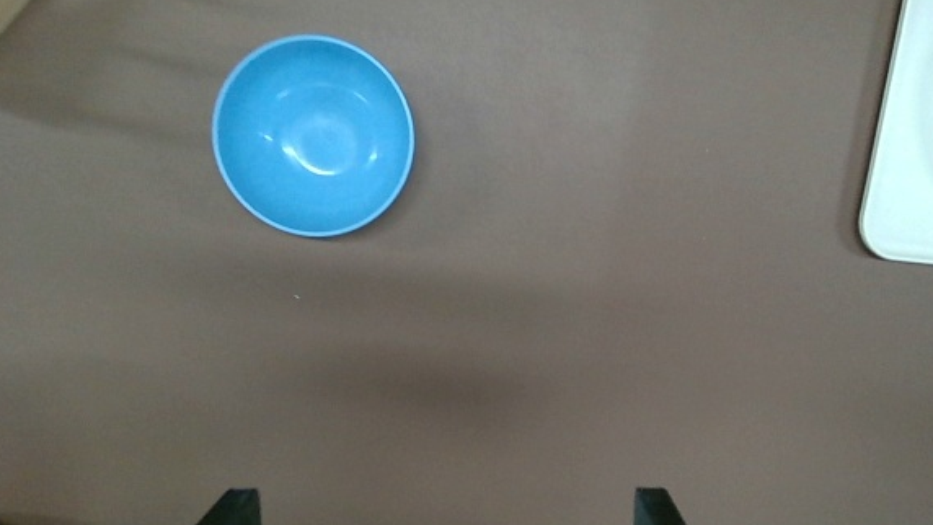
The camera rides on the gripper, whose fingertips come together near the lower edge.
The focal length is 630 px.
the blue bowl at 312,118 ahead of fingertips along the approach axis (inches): 12
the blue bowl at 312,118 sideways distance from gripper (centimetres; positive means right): -12
